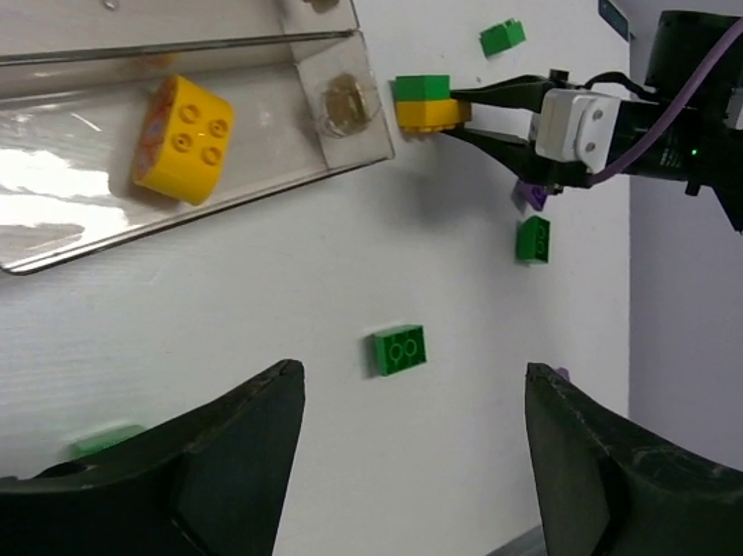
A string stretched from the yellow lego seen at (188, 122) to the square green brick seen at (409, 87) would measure 209 millimetres.
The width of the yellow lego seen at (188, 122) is 47 millimetres.
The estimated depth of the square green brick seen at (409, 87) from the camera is 437 millimetres.
